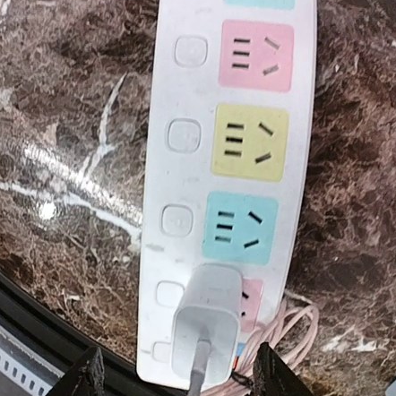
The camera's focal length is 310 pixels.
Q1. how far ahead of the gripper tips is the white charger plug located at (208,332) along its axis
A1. Around 1.9 cm

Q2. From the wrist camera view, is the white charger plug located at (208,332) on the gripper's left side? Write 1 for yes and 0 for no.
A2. 0

